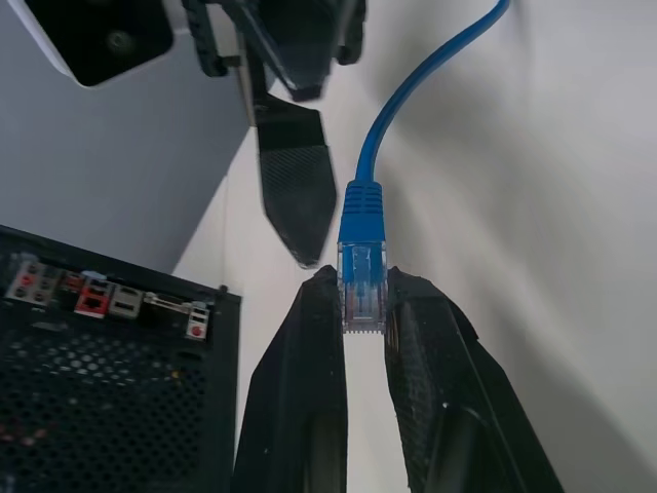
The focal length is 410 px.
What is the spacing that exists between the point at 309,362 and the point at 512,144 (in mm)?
146

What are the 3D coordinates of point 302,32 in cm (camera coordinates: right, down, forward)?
(-0.5, -4.3, 7.9)

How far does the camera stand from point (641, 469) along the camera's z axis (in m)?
0.099

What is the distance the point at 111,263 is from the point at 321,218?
0.899 ft

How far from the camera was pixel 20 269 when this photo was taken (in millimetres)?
285

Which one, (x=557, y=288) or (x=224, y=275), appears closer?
(x=557, y=288)

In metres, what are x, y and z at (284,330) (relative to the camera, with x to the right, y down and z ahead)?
(-0.008, 0.015, 0.073)

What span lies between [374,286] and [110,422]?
247 mm

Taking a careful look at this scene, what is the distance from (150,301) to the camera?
32.9 cm

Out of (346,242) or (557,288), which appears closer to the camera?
(346,242)

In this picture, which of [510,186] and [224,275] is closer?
[510,186]

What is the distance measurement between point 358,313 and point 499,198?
0.343 ft

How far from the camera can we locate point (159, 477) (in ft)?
0.826

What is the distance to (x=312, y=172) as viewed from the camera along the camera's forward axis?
13.1 cm

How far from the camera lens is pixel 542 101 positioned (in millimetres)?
164

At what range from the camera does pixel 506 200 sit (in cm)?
16.2

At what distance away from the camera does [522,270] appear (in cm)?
14.4

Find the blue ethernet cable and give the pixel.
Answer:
[361, 222]
